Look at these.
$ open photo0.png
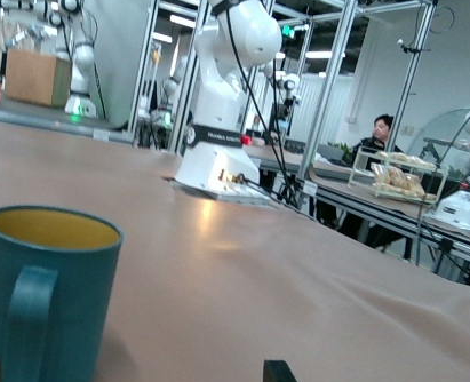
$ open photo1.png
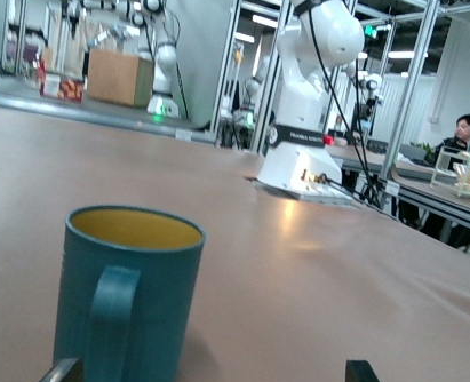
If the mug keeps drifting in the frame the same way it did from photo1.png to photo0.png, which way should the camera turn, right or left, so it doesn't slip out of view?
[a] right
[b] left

b

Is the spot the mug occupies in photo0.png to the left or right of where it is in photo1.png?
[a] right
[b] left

b

